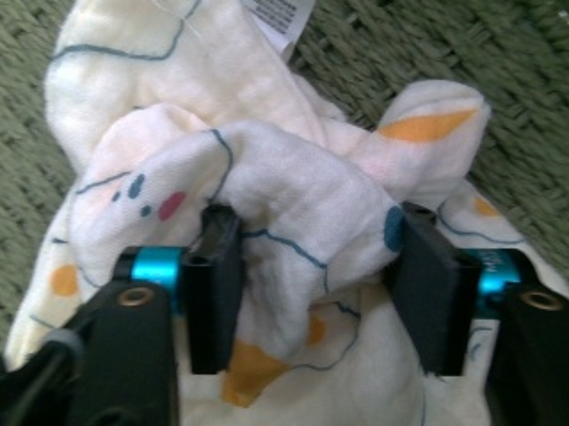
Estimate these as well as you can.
> Say which is more distant from the camera: the point at (402, 267) or the point at (416, 68).
The point at (416, 68).
> How far off is the point at (402, 267) from the point at (544, 323) (cm)?
Approximately 3 centimeters.
> Distance from camera to the point at (489, 98) minus distance to the point at (214, 338): what is it (cm)?
Approximately 4 centimeters.
> I'd like the distance from the camera to the point at (159, 258). Give it in cm.
Approximately 8 centimeters.
